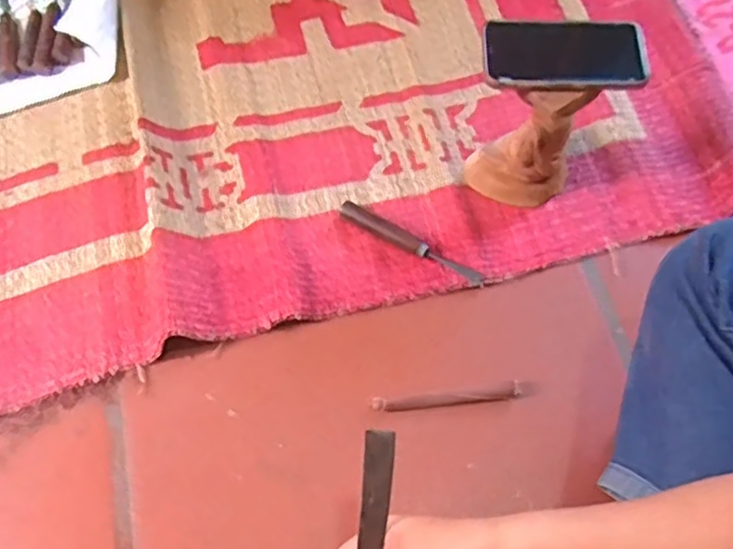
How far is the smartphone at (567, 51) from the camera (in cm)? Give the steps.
Edge pixels: (483, 55), (647, 56)
Real size across the line of sight ≈ 15.3 cm
Size in the image = sqrt((647 - 483)^2 + (56 - 55)^2) = 164 px
Focal length ≈ 660 px
Depth = focal length * real size / size in the image = 660 * 15.3 / 164 = 61.6 cm
